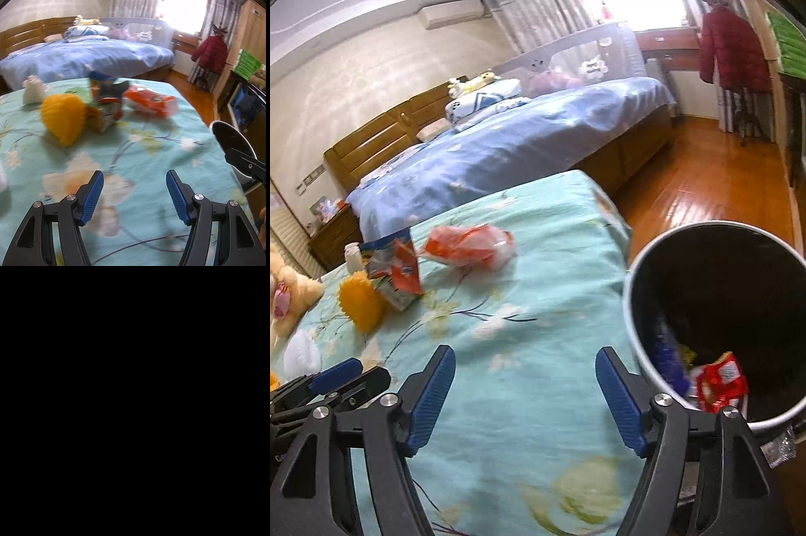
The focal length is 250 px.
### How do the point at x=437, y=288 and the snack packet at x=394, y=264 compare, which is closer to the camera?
snack packet at x=394, y=264

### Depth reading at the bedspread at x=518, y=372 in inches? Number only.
6.1

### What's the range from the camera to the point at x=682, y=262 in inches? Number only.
8.8

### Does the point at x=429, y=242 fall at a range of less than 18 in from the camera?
yes

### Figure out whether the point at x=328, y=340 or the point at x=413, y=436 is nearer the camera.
point at x=413, y=436

